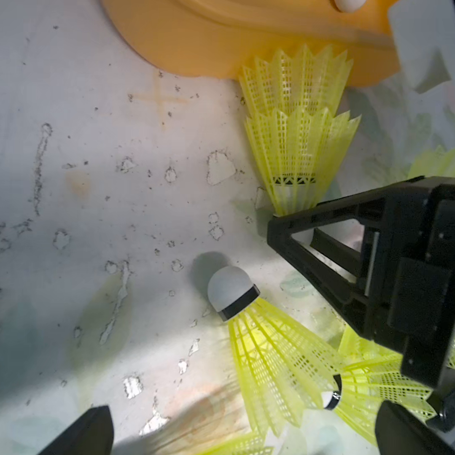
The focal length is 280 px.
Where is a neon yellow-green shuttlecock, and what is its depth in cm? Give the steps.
Pixel: (284, 84)
Opposite edges: (239, 79), (346, 80)
Size in pixels = √((346 − 239)² + (80 − 79)²) = 107 px
Actual size ≈ 5.9 cm
Depth = focal length × actual size / size in pixels = 280 × 5.9 / 107 = 15.4 cm
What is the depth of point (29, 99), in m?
0.131
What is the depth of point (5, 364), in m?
0.125
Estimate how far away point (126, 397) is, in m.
0.147
